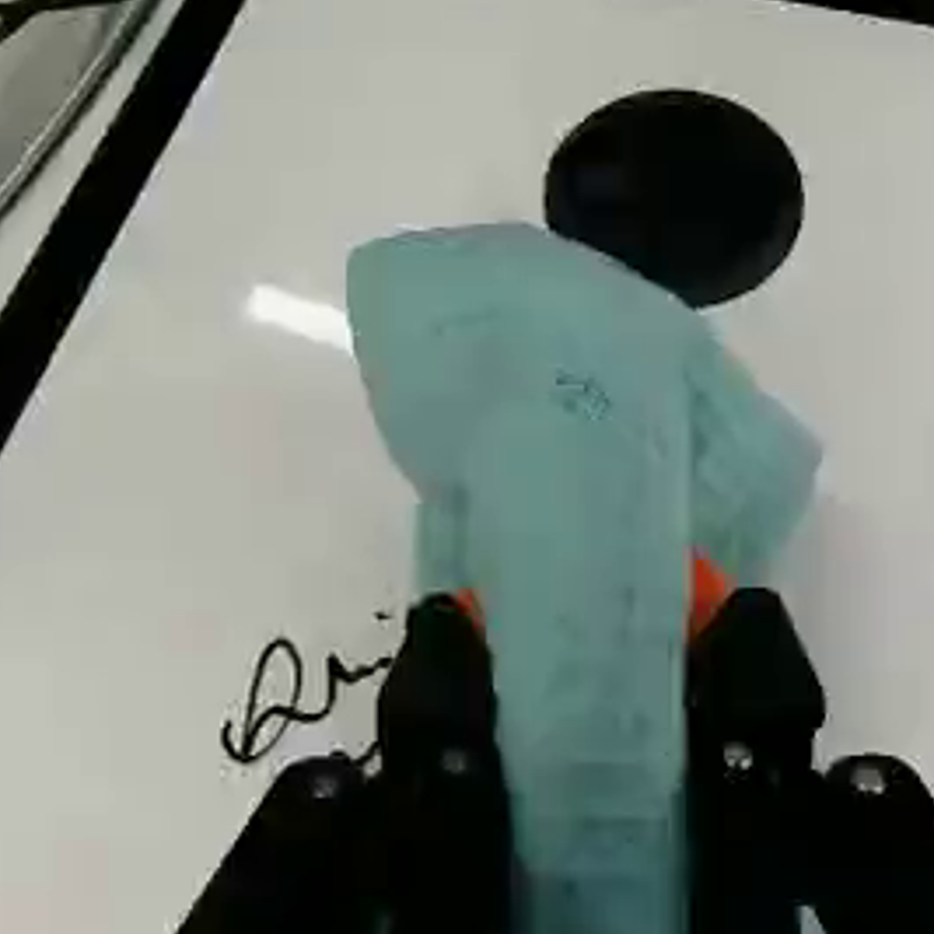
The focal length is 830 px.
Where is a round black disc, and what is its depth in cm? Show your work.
Position in the image: (676, 180)
Edge pixels: (575, 130), (792, 245)
Apparent span = √((792 − 575)² + (245 − 130)²) = 246 px
Physical span ≈ 8.8 cm
Distance from the camera = focal length × physical span ÷ apparent span = 830 × 8.8 ÷ 246 = 29.7 cm
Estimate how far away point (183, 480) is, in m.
0.263
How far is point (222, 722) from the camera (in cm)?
23.7
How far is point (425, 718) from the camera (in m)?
0.123
